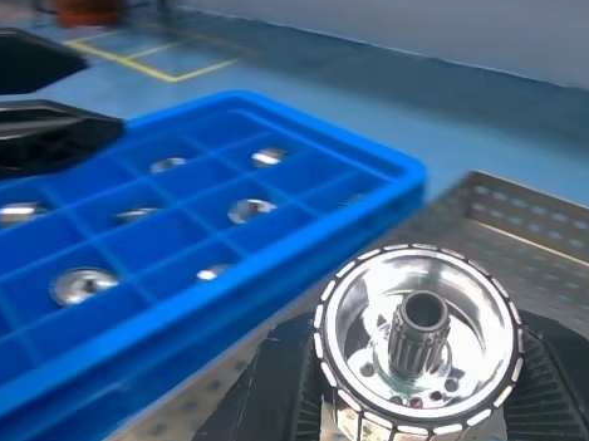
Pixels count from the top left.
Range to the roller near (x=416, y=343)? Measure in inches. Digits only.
3.1
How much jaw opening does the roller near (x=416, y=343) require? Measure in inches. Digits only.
1.5
